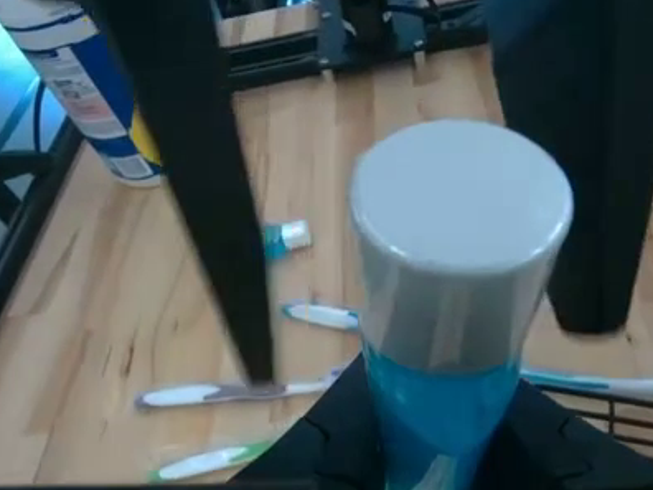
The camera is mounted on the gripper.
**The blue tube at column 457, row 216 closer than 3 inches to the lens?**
yes

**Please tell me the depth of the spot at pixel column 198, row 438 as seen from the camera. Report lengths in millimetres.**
~378 millimetres

